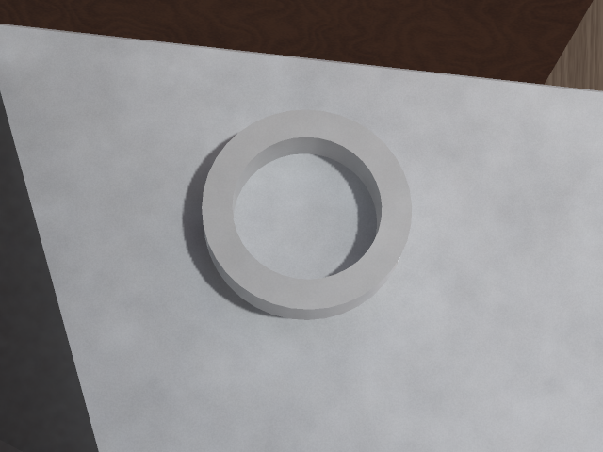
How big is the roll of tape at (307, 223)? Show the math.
True span ≈ 10.9 cm
Edge pixels: (297, 110), (316, 318)
Span in the image = √((316 - 297)² + (318 - 110)²) = 209 px
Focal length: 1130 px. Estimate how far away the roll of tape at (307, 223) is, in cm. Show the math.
Depth = focal length × true span / span in the image = 1130 × 10.9 / 209 = 58.9 cm
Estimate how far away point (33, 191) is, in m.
0.595
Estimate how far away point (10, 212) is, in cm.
49.3
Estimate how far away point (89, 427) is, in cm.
55.1
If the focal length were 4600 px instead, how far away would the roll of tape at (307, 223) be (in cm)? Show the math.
Depth = focal length × true span / span in the image = 4600 × 10.9 / 209 = 239.9 cm
